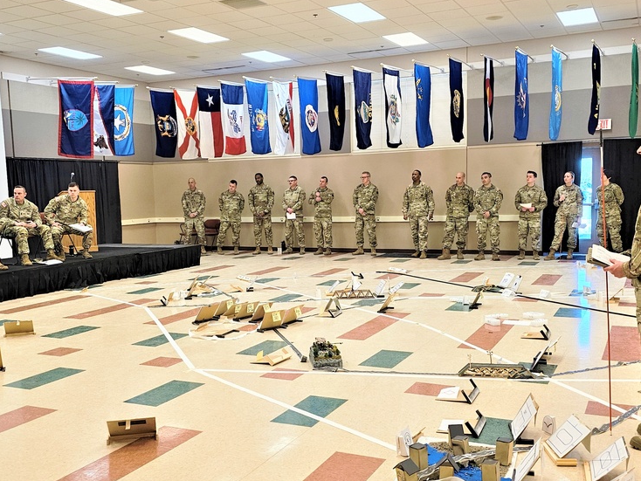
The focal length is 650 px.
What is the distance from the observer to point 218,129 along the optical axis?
47.5 feet

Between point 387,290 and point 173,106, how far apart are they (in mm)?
7555

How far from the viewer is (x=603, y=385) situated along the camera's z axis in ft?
16.0

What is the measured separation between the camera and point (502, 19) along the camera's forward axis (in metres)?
12.3

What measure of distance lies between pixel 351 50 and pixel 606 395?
1128 centimetres

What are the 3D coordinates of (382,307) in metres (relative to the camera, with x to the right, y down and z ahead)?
(0.76, 0.82, 7.94)

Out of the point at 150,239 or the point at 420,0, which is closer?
the point at 420,0

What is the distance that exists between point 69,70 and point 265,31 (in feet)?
18.9

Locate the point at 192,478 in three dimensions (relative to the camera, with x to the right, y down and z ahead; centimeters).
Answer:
(-69, 129, 345)

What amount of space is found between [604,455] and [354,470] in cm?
127

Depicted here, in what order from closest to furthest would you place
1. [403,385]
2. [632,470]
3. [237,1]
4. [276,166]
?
[632,470] → [403,385] → [237,1] → [276,166]

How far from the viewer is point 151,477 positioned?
137 inches

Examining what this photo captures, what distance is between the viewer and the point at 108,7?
10605mm

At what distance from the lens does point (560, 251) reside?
1410cm

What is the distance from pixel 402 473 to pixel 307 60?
44.0 ft

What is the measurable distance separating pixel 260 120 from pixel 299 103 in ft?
4.55

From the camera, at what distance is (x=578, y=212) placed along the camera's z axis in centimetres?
1343

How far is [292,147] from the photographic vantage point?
49.9 feet

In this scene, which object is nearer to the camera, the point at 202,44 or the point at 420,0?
the point at 420,0

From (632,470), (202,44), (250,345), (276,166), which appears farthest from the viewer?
(276,166)

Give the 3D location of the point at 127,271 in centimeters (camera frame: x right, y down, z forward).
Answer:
(-370, 60, 1225)

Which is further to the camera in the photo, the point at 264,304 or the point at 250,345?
the point at 264,304

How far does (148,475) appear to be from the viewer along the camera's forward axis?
3.51 meters
